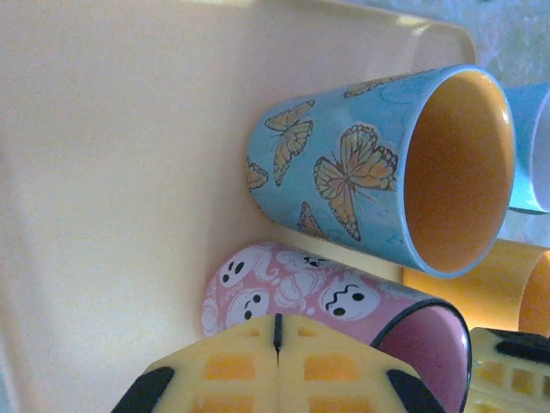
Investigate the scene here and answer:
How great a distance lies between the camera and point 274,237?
226mm

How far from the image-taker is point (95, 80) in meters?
0.157

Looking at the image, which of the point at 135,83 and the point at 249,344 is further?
the point at 135,83

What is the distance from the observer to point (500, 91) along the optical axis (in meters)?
0.139

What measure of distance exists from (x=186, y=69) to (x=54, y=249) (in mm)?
111

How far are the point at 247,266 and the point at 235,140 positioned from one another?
74 mm

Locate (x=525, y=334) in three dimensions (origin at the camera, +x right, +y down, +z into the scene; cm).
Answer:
(12.6, 6.4, 16.8)

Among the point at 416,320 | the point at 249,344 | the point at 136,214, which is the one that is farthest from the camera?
the point at 136,214

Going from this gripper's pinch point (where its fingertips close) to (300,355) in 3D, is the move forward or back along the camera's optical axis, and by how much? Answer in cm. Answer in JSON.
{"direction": "back", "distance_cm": 2.7}

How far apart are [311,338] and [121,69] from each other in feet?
0.502

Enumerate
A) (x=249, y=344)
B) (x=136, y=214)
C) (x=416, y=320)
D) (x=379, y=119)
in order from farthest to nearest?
1. (x=136, y=214)
2. (x=416, y=320)
3. (x=379, y=119)
4. (x=249, y=344)

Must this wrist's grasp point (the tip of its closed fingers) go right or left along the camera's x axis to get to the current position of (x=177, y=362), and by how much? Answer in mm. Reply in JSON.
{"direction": "left", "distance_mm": 20}

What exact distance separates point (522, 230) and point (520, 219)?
0.019 meters

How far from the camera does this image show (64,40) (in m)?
0.148

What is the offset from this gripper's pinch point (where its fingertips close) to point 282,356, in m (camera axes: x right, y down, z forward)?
(0.000, 0.000, -0.028)

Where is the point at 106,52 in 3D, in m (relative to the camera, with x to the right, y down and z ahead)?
(-0.079, -0.072, 0.157)

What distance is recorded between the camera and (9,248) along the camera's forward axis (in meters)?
0.146

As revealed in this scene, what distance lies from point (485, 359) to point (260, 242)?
13.2 centimetres

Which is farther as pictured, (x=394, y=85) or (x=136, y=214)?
(x=136, y=214)

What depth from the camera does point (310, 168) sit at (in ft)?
0.489

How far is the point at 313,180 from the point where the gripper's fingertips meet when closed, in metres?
0.069

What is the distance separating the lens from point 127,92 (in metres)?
0.165

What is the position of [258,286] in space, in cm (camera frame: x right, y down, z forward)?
(-0.8, 4.0, 17.0)

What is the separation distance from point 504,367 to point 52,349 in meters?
0.212

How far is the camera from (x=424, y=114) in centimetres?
16.8

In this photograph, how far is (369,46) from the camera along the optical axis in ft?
0.822

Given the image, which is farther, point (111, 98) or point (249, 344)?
point (111, 98)
